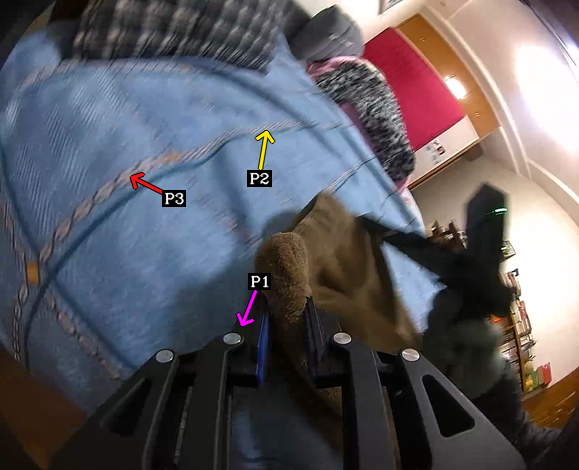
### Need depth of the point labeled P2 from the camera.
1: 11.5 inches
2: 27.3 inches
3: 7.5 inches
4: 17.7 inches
1

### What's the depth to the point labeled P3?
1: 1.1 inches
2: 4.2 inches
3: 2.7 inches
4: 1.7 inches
2

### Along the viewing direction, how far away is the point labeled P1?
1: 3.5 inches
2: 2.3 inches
1

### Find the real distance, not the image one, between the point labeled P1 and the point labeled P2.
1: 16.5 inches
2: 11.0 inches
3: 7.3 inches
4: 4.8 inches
2

